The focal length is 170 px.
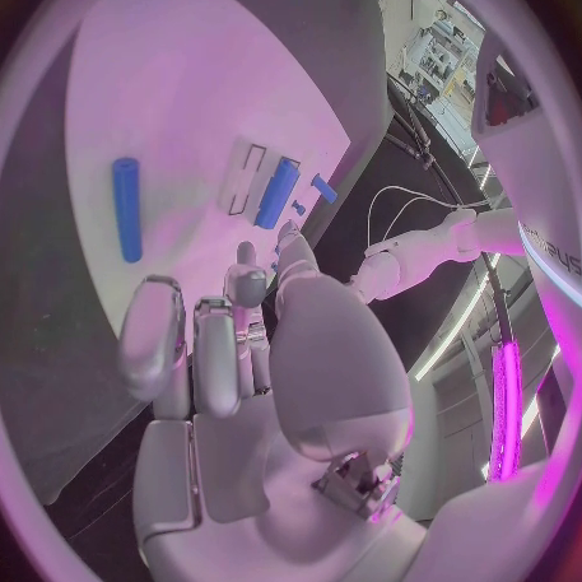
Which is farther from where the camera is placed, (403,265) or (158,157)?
(403,265)

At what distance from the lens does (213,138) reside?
0.091m

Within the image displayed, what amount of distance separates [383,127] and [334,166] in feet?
1.128

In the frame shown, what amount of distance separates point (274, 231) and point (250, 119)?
0.175 metres

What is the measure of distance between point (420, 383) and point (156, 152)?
2.740 m

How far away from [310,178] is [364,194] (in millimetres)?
538

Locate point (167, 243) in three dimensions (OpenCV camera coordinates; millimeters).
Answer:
(-98, -30, 114)

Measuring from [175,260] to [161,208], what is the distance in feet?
0.167

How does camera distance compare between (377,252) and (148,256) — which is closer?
(148,256)

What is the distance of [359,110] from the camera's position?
0.229 meters

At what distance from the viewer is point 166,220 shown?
0.100 meters

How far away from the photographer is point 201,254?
0.162 metres

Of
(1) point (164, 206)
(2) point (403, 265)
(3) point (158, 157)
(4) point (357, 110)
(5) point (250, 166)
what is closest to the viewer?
(3) point (158, 157)

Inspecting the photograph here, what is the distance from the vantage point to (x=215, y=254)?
183 millimetres

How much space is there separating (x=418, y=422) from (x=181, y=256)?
2417mm

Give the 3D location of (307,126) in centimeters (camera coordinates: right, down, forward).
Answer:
(2.1, -15.0, 16.3)

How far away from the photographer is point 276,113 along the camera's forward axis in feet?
0.390

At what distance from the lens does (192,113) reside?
6.8 centimetres

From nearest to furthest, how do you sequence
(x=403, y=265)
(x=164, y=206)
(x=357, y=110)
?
1. (x=164, y=206)
2. (x=357, y=110)
3. (x=403, y=265)

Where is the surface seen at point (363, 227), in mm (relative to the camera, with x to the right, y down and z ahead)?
(336, -234, 737)

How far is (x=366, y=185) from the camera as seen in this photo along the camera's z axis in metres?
0.649

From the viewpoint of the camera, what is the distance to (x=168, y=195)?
9.0 centimetres
